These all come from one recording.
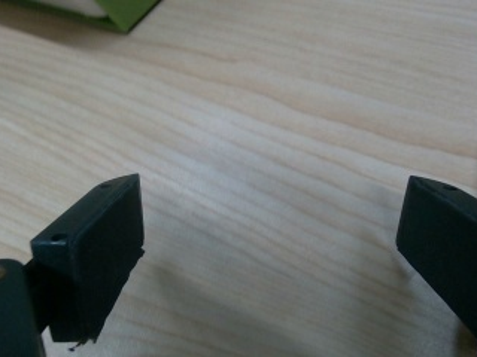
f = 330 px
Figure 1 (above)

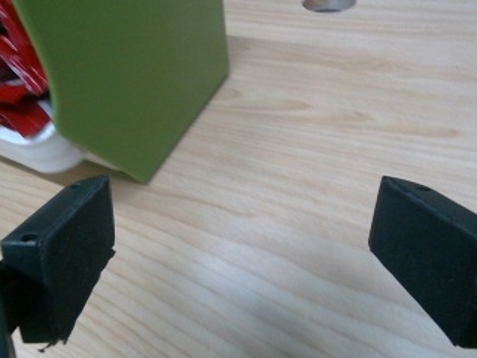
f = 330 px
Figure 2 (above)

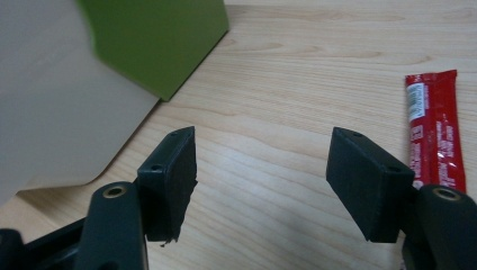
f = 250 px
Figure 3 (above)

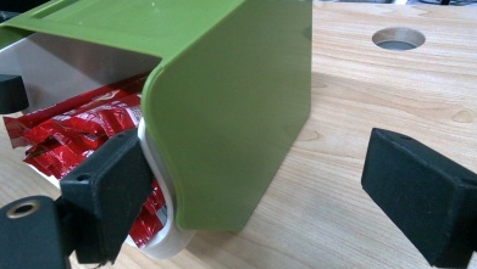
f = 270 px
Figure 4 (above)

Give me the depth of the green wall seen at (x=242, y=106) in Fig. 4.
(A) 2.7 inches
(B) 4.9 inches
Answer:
(B)
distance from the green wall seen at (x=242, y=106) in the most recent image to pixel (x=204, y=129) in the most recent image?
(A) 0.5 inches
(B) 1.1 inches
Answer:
(B)
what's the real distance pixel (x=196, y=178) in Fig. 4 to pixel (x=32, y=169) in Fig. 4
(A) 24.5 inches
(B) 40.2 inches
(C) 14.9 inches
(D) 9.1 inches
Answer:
(D)
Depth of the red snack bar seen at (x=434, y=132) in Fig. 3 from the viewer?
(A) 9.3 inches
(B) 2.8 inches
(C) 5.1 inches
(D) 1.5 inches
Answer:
(C)
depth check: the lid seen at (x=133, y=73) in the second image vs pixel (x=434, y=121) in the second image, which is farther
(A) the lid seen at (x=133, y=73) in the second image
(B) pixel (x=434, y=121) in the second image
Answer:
(B)
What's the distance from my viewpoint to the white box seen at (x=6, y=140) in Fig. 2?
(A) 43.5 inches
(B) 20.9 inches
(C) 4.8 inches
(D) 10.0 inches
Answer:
(C)
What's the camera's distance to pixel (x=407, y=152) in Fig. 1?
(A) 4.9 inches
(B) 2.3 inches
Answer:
(A)
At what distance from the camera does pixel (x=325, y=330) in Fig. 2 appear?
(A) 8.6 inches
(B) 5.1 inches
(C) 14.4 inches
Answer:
(B)
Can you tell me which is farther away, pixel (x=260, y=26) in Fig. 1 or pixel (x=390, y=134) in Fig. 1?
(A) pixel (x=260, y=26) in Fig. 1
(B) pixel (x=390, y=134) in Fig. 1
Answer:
(A)
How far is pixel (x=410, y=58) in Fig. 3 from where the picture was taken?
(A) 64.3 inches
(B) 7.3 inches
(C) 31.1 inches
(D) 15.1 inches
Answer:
(B)
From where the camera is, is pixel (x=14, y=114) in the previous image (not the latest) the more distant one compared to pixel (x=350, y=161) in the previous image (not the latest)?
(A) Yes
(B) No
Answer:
(A)
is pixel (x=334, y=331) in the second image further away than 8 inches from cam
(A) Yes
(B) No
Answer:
(B)
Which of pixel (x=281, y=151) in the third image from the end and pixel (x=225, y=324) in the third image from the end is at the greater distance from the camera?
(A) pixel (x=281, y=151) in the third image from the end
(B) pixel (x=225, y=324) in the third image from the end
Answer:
(A)
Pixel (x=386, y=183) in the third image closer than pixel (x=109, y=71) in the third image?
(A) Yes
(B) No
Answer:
(A)
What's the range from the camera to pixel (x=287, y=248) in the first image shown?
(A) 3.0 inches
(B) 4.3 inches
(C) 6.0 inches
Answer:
(B)
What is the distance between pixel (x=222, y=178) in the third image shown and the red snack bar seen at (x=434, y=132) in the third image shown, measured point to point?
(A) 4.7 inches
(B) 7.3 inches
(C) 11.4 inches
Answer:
(A)
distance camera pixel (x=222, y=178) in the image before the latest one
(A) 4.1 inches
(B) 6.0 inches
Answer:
(B)
